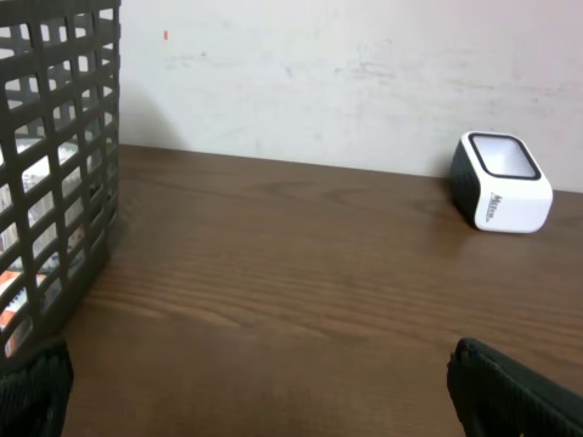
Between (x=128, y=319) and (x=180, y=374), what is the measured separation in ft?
0.230

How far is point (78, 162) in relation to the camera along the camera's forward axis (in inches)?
10.20

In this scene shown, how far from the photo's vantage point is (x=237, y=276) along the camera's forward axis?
37.2cm

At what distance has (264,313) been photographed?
1.098 feet

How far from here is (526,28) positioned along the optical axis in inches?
20.63

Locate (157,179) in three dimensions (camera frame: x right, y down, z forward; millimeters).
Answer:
(-183, -54, 523)

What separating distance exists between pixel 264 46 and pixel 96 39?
32.5 centimetres

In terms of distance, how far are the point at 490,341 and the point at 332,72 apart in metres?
0.389

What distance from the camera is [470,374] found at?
0.295 feet

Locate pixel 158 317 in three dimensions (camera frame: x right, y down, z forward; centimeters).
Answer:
(-11.0, 8.1, 31.6)

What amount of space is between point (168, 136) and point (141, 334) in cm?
38.9

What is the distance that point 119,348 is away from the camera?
28.4 cm

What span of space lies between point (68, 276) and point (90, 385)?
8.3cm

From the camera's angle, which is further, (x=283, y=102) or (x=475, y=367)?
(x=283, y=102)

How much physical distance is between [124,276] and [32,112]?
0.636 ft

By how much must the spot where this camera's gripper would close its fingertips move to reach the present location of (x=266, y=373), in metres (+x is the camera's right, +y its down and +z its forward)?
(-0.010, 0.078, 0.190)

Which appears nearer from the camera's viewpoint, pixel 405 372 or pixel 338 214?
pixel 405 372

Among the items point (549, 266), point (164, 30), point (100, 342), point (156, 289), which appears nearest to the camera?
point (100, 342)

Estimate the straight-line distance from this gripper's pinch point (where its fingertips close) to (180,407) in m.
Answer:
0.193

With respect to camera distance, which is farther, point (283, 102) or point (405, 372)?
point (283, 102)

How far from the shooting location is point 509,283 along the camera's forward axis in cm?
41.4

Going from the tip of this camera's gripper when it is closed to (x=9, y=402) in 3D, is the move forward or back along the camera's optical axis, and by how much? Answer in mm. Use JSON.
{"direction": "back", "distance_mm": 27}

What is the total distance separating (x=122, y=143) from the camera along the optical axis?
0.613 m

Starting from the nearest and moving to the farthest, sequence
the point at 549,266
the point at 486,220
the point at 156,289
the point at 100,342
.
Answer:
the point at 100,342
the point at 156,289
the point at 549,266
the point at 486,220

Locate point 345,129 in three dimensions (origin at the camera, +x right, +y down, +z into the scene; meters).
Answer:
(0.079, -0.133, 0.595)

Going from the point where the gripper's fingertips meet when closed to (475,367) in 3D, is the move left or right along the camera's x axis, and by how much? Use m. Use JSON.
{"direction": "right", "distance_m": 0.048}

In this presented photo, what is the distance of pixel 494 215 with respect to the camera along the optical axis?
1.597ft
